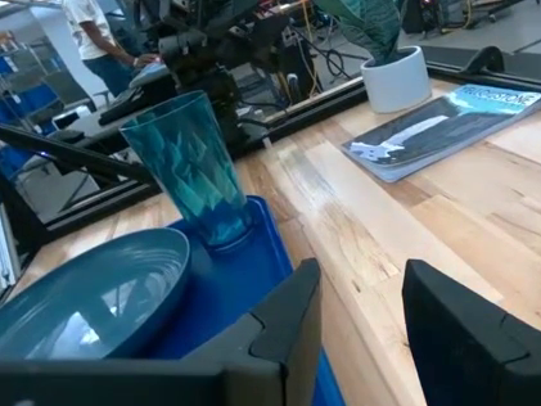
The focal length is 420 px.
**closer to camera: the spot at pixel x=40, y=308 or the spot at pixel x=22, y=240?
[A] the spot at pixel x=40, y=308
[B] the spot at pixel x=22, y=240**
[A] the spot at pixel x=40, y=308

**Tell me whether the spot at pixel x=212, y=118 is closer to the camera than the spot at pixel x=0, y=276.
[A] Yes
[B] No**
[A] Yes

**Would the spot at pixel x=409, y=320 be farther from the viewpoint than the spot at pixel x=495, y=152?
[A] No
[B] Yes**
[A] No

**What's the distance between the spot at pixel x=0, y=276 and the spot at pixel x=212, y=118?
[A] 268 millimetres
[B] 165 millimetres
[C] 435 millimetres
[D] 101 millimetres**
[C] 435 millimetres

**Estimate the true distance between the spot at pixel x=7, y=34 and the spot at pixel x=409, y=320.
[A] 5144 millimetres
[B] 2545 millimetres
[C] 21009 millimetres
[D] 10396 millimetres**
[A] 5144 millimetres

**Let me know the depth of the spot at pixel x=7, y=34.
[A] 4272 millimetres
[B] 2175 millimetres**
[A] 4272 millimetres

